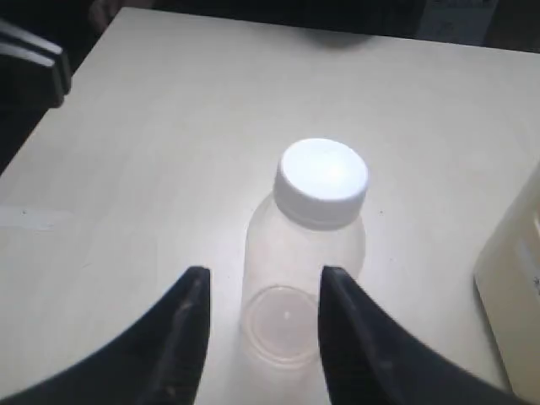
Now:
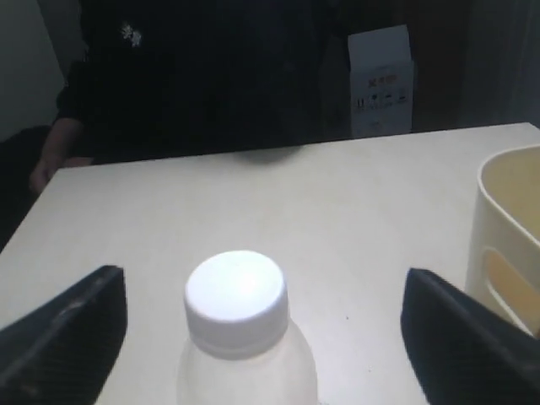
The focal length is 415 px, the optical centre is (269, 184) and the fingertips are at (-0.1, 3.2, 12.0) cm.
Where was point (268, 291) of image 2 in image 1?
[353, 183]
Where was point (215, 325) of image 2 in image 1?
[302, 198]
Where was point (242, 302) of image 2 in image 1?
[330, 186]
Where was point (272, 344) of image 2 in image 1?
[343, 225]
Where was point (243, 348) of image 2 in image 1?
[319, 222]
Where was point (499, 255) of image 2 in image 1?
out of view
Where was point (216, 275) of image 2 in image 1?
[309, 157]
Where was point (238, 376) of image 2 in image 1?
[307, 241]
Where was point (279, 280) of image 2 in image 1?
[364, 176]
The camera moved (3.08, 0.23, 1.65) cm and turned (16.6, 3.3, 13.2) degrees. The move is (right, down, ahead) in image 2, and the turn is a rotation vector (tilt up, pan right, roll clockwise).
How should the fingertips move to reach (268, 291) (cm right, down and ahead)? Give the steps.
In image 1: (353, 183)
Lens distortion: small
With the camera's turn undone = (353, 183) rotated by (-16.6, -3.3, -13.2) degrees = (343, 288)
Parallax in x = 343 - 268 = 75 px
Pixels from centre = 343 - 269 = 74 px
Depth = (focal length * move right - pixels from centre * move ahead) / parallax = (415 * 3.08 - 74 * 1.65) / 75 = (1278.2 - 122.1) / 75 = 1156.1 / 75 = 15.4 cm
Right of the camera = (x - centre x) * depth / focal length = (268 - 269) * 15.4 / 415 = 0.0 cm
Down from the camera = (y - centre y) * depth / focal length = (291 - 184) * 15.4 / 415 = 4.0 cm
Offset = (right, down, depth) - fingertips = (0.0, 4.0, 15.4) - (-0.1, 3.2, 12.0) = (0.1, 0.8, 3.4) cm
Would the fingertips close on that exact spot? no
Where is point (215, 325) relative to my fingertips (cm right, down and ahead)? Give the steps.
In image 1: (302, 198)
Lens distortion: small
With the camera's turn undone = (302, 198) rotated by (-16.6, -3.3, -13.2) degrees = (296, 316)
Parallax in x = 296 - 215 = 81 px
Pixels from centre = 296 - 269 = 27 px
Depth = (focal length * move right - pixels from centre * move ahead) / parallax = (415 * 3.08 - 27 * 1.65) / 81 = (1278.2 - 44.55) / 81 = 1233.65 / 81 = 15.2 cm
Right of the camera = (x - centre x) * depth / focal length = (215 - 269) * 15.2 / 415 = -2.0 cm
Down from the camera = (y - centre y) * depth / focal length = (325 - 184) * 15.2 / 415 = 5.2 cm
Offset = (right, down, depth) - fingertips = (-2.0, 5.2, 15.2) - (-0.1, 3.2, 12.0) = (-1.9, 2.0, 3.2) cm
Would the fingertips close on that exact spot? no
